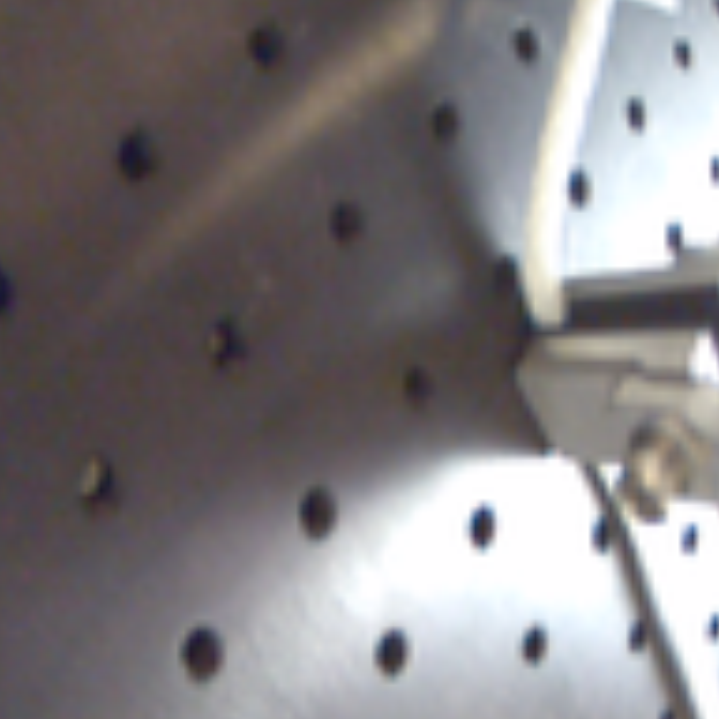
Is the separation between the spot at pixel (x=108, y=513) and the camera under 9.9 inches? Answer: Yes
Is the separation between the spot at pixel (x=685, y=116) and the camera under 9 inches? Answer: Yes
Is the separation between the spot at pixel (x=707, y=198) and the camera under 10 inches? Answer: Yes
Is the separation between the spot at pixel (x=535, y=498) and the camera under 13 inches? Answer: Yes
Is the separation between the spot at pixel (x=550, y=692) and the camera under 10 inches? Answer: Yes
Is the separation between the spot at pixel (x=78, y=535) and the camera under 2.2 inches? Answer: No
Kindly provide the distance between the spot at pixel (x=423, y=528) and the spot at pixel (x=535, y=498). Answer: My estimate is 1.1 inches.
